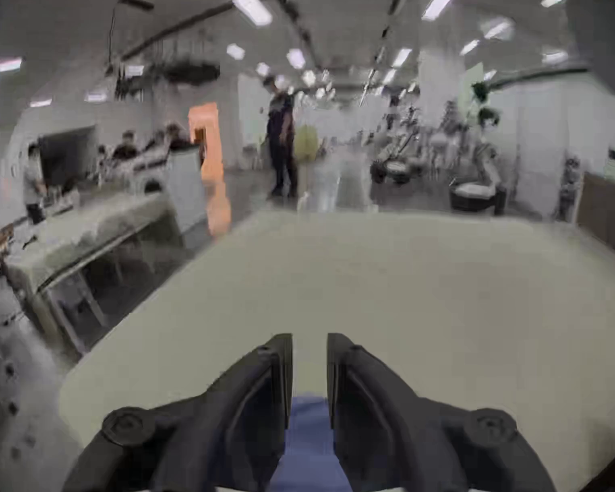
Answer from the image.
Measure the straight-line distance from point (267, 247) to point (200, 389). I need it in feet. roughly 1.8 feet
Measure the straight-line distance from point (297, 289) to point (238, 148). I need it in feet. roughly 23.2 feet
Measure the straight-line distance from point (200, 93) to point (195, 116). I need it in feet. roughly 2.6 feet
If I'm looking through this camera, how far away is point (238, 148), in feet? roughly 21.4 feet
